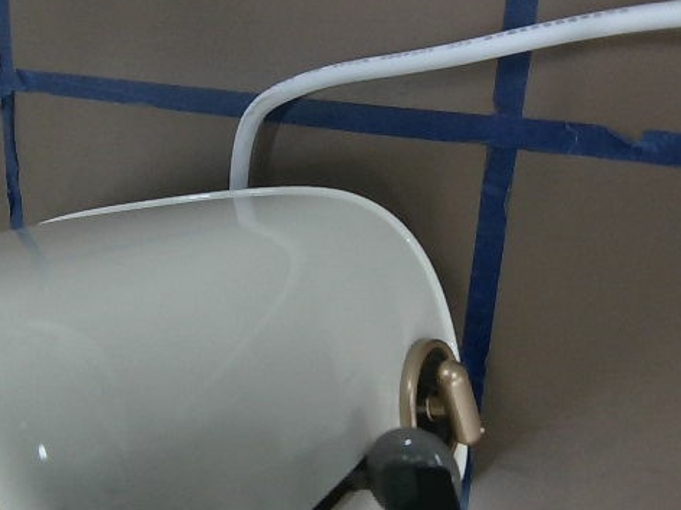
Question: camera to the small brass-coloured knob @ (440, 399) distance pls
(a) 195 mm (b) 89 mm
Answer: (a)

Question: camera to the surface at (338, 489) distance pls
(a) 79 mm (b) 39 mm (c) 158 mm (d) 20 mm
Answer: (c)

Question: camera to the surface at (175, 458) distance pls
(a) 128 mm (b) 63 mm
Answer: (a)

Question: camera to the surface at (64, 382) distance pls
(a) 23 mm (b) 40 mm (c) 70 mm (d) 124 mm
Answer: (d)

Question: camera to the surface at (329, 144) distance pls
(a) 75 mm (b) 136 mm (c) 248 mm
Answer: (c)

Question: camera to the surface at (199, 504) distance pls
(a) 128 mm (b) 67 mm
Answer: (a)

